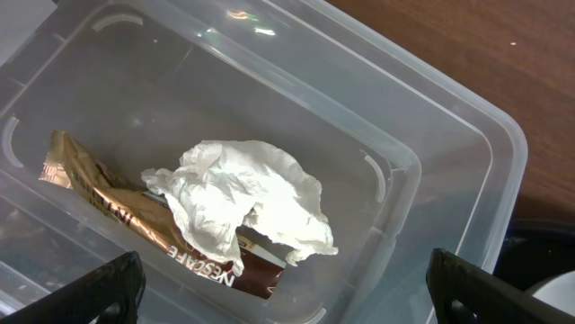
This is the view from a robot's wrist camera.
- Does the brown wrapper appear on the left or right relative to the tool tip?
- Left.
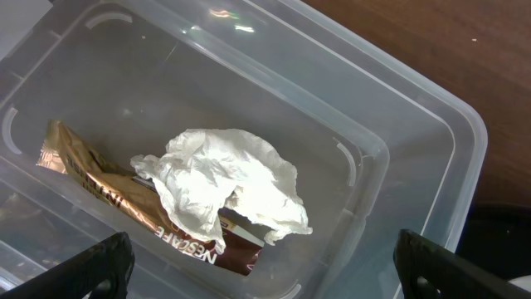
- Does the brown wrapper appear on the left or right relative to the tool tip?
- Left.
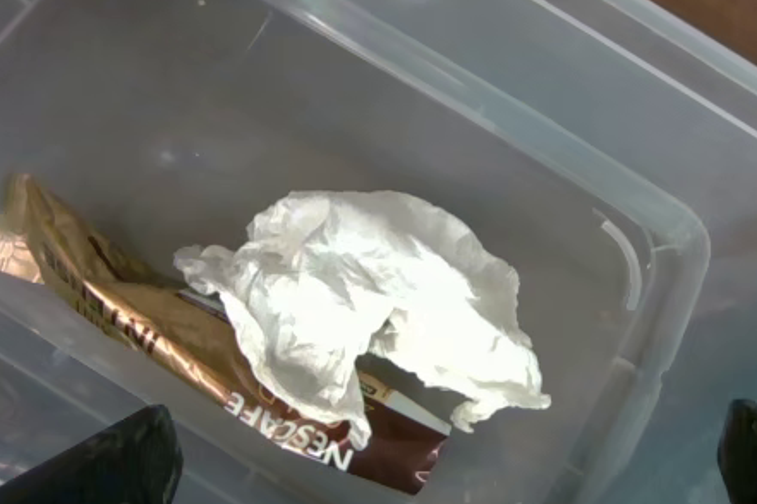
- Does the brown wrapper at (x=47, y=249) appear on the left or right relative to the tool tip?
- Left.
